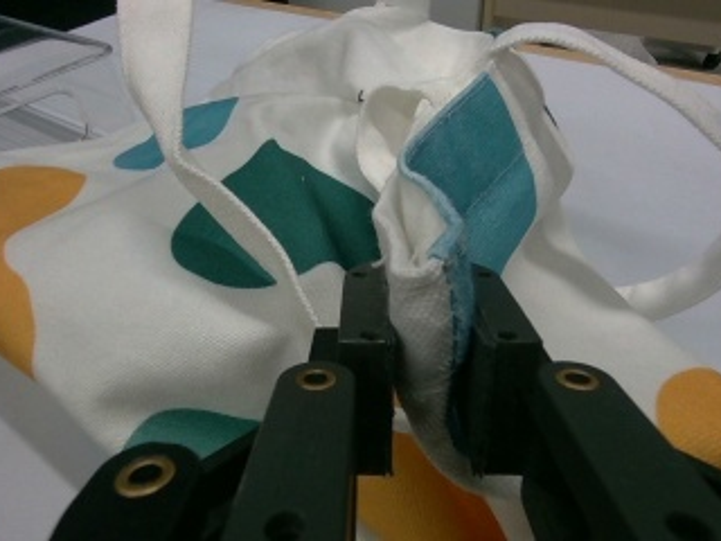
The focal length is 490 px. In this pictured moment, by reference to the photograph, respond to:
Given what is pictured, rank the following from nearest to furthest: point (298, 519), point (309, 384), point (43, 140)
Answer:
point (298, 519) < point (309, 384) < point (43, 140)

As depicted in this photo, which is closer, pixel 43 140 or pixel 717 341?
pixel 717 341

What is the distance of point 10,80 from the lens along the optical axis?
0.453 metres

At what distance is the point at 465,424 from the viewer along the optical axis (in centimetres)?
8.5

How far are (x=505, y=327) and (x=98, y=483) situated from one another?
0.059m

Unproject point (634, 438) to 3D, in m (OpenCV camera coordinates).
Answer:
(0.032, 0.020, 0.056)

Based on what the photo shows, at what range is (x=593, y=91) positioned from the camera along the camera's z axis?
37.9cm

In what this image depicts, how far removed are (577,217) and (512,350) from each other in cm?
22.0

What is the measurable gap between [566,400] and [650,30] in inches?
59.18

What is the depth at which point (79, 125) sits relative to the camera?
0.385m

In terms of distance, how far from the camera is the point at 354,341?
0.077 m

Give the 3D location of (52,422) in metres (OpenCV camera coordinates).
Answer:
(-0.123, 0.061, 0.198)

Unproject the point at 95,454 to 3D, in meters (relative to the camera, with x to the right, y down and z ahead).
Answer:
(-0.099, 0.069, 0.186)

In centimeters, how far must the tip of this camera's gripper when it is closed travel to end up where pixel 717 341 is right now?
16.7

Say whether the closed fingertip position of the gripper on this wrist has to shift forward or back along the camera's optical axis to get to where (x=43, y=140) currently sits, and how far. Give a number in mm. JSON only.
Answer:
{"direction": "forward", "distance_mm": 258}

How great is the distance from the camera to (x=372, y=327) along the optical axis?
0.265 ft

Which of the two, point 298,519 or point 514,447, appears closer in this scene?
point 298,519

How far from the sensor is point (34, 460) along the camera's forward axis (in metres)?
0.187

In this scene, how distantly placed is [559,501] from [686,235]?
0.242 meters

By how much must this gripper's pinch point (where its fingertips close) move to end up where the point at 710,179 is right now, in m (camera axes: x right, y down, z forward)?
(0.199, -0.061, 0.174)

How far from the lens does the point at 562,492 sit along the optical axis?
63 mm

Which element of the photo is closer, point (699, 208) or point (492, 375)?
point (492, 375)

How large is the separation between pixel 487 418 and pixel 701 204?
0.266 m

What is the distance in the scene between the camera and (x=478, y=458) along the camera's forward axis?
7.9 cm

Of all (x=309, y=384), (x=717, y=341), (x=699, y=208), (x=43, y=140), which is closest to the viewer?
(x=309, y=384)

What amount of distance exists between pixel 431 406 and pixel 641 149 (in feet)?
0.990

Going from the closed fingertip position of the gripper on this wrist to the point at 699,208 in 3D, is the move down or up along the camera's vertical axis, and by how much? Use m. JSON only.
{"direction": "up", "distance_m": 0.041}
